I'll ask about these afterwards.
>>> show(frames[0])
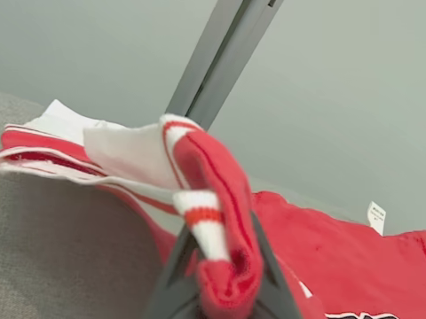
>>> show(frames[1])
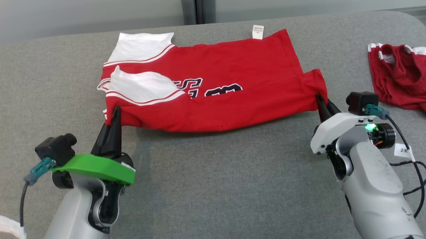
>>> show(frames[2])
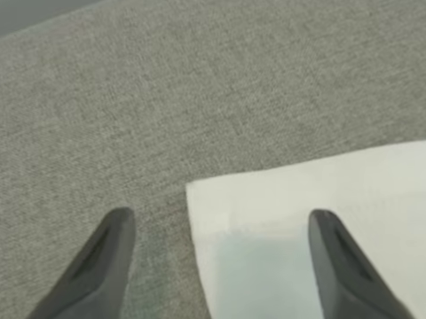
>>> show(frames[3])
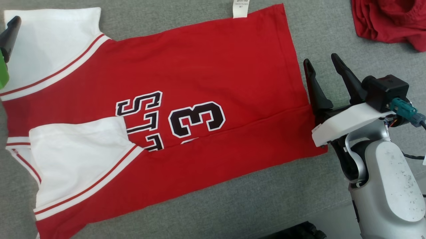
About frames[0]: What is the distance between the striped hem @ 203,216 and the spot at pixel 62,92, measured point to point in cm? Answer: Approx. 58.9 centimetres.
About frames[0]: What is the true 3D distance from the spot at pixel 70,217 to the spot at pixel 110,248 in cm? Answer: Approx. 3.1 centimetres.
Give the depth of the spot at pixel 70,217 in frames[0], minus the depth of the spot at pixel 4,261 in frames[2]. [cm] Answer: 12.1 centimetres.
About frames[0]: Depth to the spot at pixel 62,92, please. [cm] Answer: Approx. 62.2 centimetres.
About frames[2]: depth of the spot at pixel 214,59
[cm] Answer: Approx. 15.8 centimetres.
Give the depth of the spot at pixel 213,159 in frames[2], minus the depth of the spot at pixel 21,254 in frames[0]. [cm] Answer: -7.6 centimetres.
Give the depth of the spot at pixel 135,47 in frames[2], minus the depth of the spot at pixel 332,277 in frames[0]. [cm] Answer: -15.6 centimetres.
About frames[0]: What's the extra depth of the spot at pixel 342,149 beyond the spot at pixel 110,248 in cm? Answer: Approx. 51.8 centimetres.
